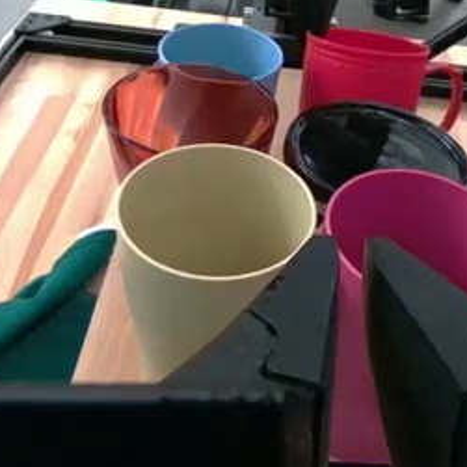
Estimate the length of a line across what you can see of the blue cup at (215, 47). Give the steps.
Actual size ≈ 7.7 cm
Edge pixels: (165, 34), (280, 66)
Size in the image = sqrt((280 - 165)^2 + (66 - 34)^2) = 119 px
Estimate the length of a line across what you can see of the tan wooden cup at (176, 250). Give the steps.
Actual size ≈ 8.1 cm
Edge pixels: (126, 301), (271, 156)
Size in the image = sqrt((271 - 126)^2 + (301 - 156)^2) = 205 px
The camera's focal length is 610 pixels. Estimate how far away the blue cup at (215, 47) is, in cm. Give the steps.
Distance from the camera = focal length * actual size / size in the image = 610 * 7.7 / 119 = 39.5 cm
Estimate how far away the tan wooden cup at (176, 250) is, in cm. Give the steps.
Distance from the camera = focal length * actual size / size in the image = 610 * 8.1 / 205 = 24.1 cm
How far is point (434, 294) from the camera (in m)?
0.08
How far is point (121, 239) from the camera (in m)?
0.21
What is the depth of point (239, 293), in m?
0.21
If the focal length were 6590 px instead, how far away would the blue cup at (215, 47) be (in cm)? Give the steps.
Distance from the camera = focal length * actual size / size in the image = 6590 * 7.7 / 119 = 426.4 cm
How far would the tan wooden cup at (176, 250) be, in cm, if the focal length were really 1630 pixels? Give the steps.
Distance from the camera = focal length * actual size / size in the image = 1630 * 8.1 / 205 = 64.4 cm
